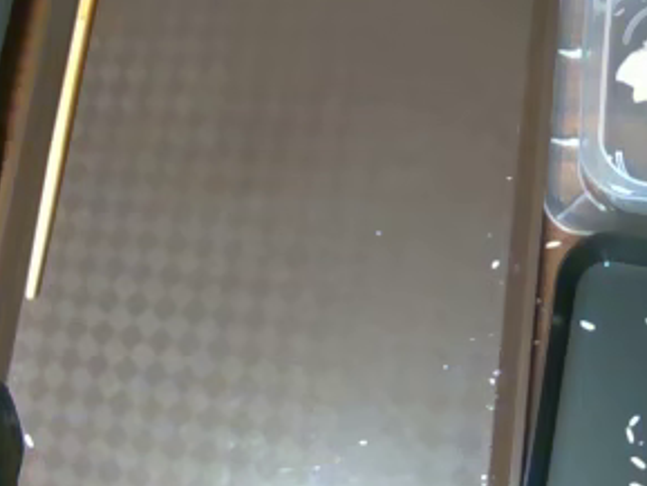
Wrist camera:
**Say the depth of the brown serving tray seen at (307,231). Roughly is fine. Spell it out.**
Thirty-eight centimetres.

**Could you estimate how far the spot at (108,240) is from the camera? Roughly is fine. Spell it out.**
Forty-two centimetres.

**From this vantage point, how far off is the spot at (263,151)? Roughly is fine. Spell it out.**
Forty centimetres.

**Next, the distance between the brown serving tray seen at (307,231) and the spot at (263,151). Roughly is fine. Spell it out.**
Five centimetres.

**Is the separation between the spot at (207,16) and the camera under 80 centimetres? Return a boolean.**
True

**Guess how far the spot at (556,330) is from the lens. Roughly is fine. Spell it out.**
Thirty-four centimetres.

